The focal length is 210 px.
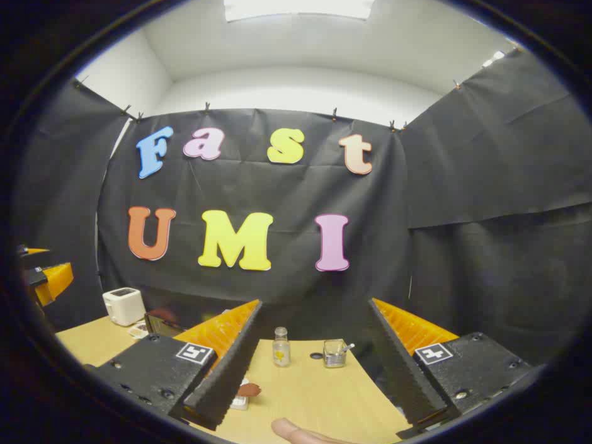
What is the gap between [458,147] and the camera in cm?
61.0

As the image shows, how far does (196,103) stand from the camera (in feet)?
3.720

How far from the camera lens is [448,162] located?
686 mm

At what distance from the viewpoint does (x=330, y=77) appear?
1332 millimetres

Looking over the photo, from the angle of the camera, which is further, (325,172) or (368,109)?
(368,109)

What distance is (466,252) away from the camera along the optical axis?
0.569 m

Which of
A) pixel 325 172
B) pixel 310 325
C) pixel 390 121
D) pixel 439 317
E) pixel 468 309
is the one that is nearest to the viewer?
pixel 468 309

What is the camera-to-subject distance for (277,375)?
48.0cm

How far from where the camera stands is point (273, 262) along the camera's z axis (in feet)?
2.993

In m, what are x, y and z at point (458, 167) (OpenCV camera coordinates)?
(0.679, -0.267, 0.622)

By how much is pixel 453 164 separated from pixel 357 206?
1.743 ft

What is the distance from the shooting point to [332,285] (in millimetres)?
911

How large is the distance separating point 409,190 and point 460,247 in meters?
0.479

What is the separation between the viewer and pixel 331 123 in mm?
1069

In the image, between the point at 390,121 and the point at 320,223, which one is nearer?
the point at 320,223

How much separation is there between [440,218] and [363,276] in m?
0.491

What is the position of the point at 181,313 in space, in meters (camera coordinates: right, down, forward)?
(-0.562, 0.487, 0.766)

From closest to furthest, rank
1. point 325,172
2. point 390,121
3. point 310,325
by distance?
point 310,325
point 325,172
point 390,121

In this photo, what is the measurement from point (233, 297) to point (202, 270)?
203 mm

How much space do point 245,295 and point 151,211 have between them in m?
0.679

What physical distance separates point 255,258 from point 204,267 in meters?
0.253

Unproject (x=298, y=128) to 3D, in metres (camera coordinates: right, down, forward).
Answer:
(0.003, -0.602, 1.036)
